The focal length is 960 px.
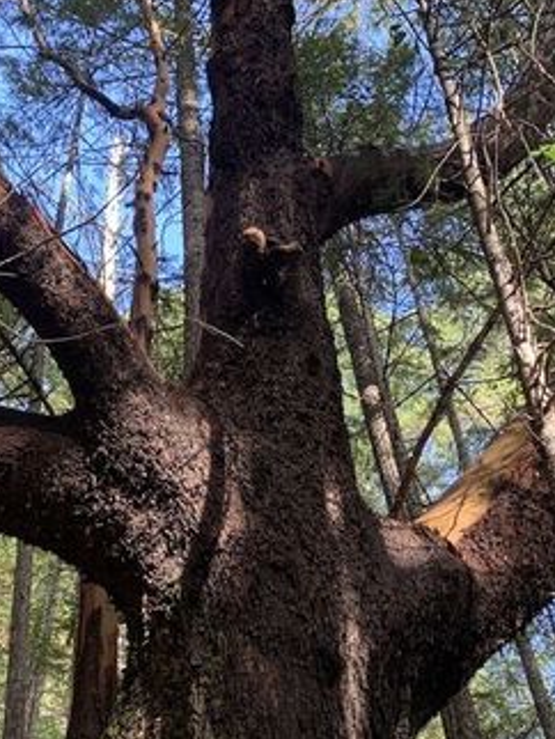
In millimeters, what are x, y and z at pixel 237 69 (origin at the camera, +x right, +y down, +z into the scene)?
(-223, -1621, 5370)

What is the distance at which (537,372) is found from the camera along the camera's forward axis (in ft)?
10.7

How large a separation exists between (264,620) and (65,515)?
0.92 meters

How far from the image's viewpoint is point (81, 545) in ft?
12.8

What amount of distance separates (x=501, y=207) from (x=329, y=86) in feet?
15.6

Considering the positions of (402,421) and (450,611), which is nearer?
(450,611)

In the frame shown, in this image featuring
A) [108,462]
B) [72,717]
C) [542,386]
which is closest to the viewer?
[542,386]

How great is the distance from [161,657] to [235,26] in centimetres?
357

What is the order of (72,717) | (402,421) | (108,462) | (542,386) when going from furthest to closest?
(402,421), (72,717), (108,462), (542,386)

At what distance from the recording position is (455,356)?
40.2 ft

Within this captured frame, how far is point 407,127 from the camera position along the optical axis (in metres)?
8.35

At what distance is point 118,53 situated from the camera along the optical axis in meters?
8.94

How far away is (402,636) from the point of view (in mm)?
4060

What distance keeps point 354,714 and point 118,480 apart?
132cm

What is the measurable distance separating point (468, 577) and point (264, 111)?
267 cm

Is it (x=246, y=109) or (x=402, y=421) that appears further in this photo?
(x=402, y=421)

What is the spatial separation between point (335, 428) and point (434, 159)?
1.73 metres

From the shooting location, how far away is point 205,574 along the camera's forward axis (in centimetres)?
377

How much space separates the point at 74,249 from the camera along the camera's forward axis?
4676mm

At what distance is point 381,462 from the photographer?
8.68m

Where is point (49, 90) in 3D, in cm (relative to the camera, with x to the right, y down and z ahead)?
(-209, -253, 890)

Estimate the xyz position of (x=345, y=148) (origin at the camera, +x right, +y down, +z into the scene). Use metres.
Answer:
(0.55, -1.80, 8.08)

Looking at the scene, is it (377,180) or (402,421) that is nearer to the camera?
(377,180)
